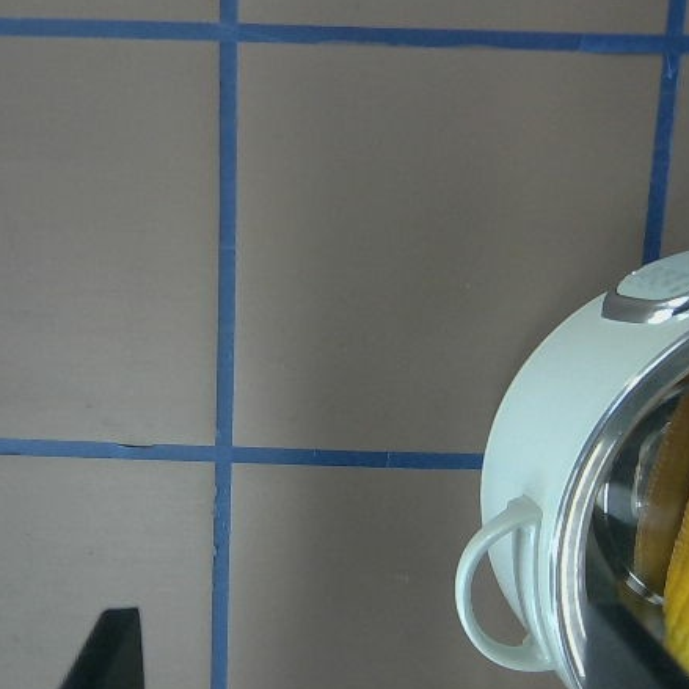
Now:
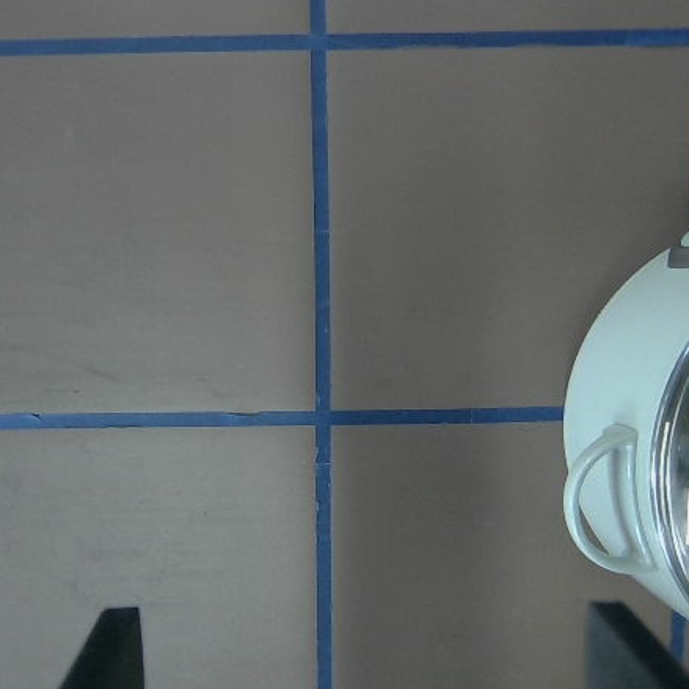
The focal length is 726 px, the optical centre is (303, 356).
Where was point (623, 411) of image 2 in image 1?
[532, 483]
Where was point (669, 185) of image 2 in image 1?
[620, 213]
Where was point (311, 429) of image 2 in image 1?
[210, 466]
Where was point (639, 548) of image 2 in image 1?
[537, 638]
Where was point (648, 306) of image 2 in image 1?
[575, 359]
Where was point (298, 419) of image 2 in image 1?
[196, 455]
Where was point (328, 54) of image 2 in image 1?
[239, 46]
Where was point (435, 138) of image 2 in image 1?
[358, 149]
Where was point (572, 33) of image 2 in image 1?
[518, 35]
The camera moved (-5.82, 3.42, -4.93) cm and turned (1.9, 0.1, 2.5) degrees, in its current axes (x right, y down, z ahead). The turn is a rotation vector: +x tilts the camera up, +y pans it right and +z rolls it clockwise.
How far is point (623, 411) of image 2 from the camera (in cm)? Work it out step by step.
In image 1: (532, 483)
Lens distortion: small
Without the rotation = (532, 483) rotated by (-1.9, -0.1, -2.5) degrees = (538, 498)
Shift in y = 498 − 411 = 87 px
Pixels from centre = 498 − 356 = 142 px
Depth = (focal length × move down − pixels from centre × move ahead) / shift = (726 × 3.42 − 142 × (-4.93)) / 87 = (2482.92 − (-700.06)) / 87 = 3182.98 / 87 = 36.6 cm
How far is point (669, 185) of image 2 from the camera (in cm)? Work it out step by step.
In image 1: (620, 213)
Lens distortion: small
Without the rotation = (620, 213) rotated by (-1.9, -0.1, -2.5) degrees = (611, 224)
Shift in x = 611 − 669 = -58 px
Pixels from centre = 611 − 303 = 308 px
Depth = (focal length × move right − pixels from centre × move ahead) / shift = (726 × (-5.82) − 308 × (-4.93)) / (-58) = (-4225.32 − (-1518.44)) / (-58) = -2706.88 / (-58) = 46.7 cm
